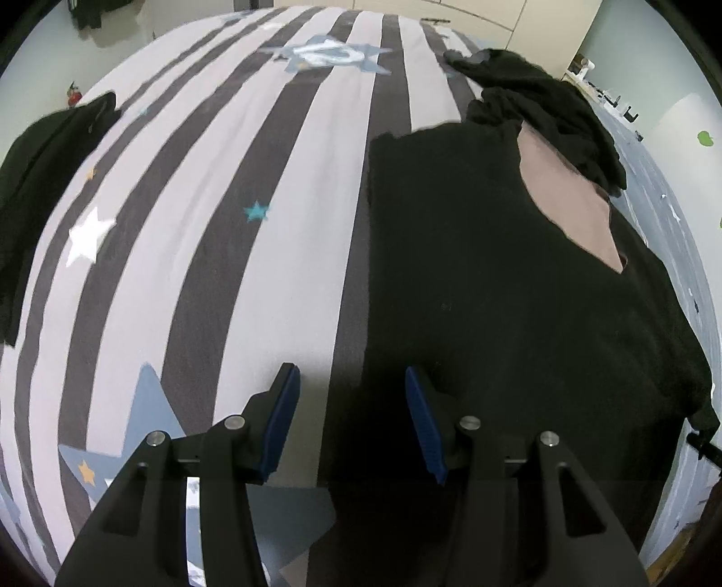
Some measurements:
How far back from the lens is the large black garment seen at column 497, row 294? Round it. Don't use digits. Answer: Six inches
